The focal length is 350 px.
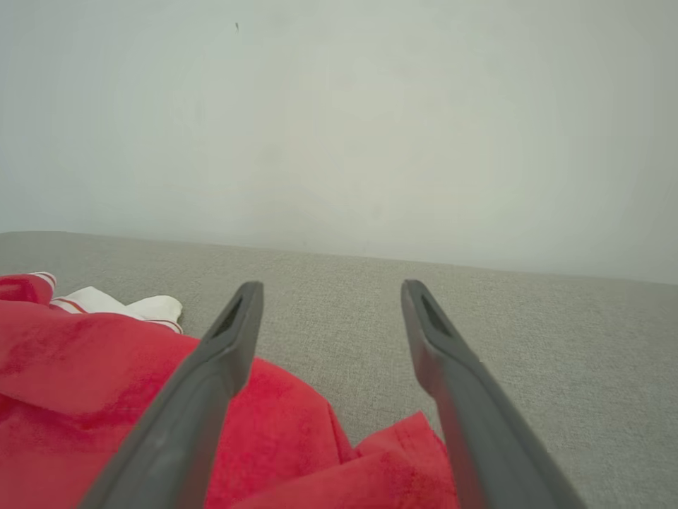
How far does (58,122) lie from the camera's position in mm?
555

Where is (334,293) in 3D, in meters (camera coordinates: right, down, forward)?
(-0.004, 0.036, 0.319)

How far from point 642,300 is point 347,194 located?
0.35 meters

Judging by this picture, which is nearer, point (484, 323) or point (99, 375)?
point (99, 375)

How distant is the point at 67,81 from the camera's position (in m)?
0.52

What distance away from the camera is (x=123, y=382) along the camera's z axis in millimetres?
198

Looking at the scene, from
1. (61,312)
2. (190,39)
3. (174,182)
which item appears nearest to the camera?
(61,312)

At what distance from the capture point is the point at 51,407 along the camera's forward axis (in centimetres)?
18.5

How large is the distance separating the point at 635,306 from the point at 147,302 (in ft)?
1.40

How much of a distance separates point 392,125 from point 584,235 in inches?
11.56

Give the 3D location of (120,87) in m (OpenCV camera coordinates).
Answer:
(-0.320, -0.245, 0.499)

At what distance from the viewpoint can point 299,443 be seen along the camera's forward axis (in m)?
0.17

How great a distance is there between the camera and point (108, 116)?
1.732 ft

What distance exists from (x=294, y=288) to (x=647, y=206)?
0.45 metres

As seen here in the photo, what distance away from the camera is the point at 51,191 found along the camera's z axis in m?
0.63

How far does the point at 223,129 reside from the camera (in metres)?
0.49

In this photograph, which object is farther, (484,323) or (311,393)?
(484,323)

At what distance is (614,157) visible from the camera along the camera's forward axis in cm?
39.8

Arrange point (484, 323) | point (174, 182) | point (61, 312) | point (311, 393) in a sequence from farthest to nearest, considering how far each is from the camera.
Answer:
point (174, 182) > point (484, 323) > point (61, 312) > point (311, 393)

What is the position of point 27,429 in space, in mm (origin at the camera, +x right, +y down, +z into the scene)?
(-170, 95, 182)

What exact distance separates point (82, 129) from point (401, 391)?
0.63m

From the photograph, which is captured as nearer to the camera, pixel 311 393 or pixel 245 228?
pixel 311 393

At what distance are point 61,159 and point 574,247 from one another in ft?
2.71
